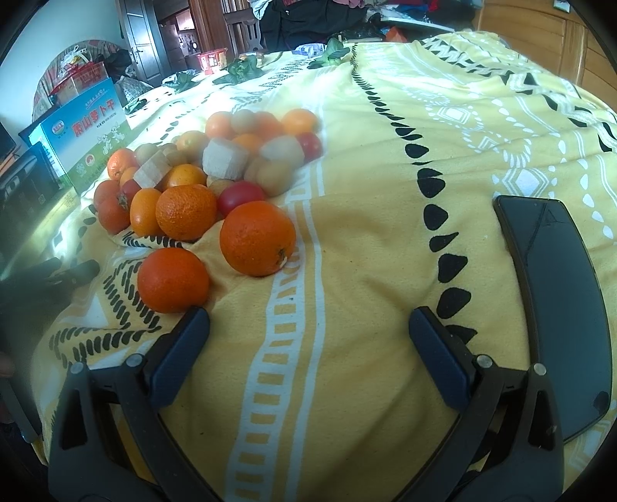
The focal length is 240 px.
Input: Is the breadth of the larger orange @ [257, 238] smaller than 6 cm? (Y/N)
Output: Y.
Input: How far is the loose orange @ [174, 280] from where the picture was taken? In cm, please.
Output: About 10.0 cm.
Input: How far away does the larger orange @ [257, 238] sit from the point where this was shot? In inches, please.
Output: About 4.2 in.
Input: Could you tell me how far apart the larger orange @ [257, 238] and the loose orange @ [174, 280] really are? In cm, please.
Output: About 4.6 cm.
